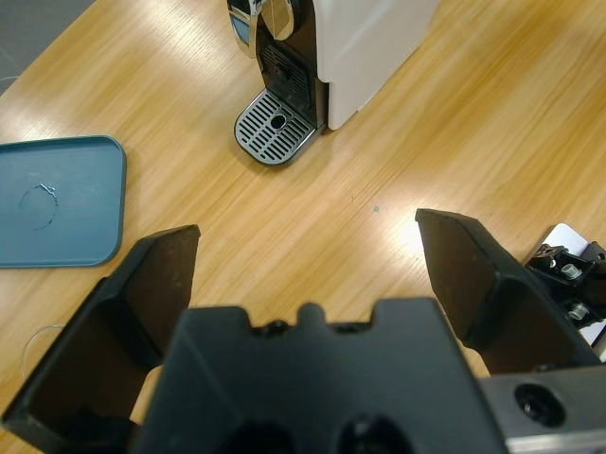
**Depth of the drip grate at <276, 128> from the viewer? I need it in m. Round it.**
0.34 m

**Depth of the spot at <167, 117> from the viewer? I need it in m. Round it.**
0.37 m

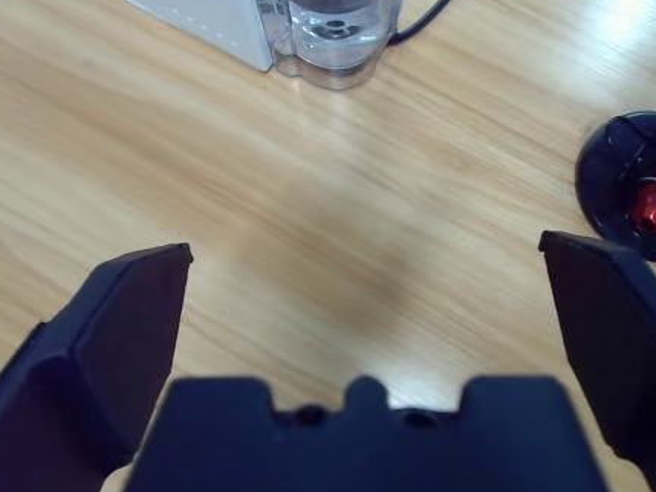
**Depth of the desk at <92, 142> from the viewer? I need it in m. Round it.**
0.34 m

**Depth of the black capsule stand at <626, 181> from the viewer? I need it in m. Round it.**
0.30 m

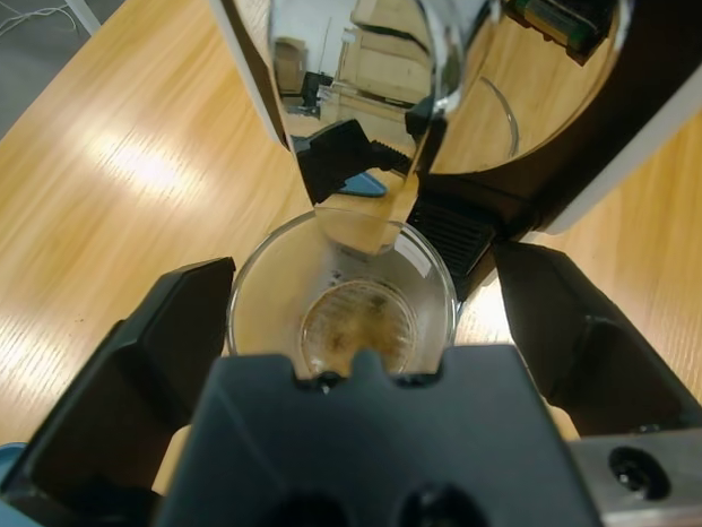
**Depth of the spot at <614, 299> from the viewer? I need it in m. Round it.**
0.20 m

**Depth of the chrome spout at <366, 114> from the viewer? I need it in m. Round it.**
0.06 m

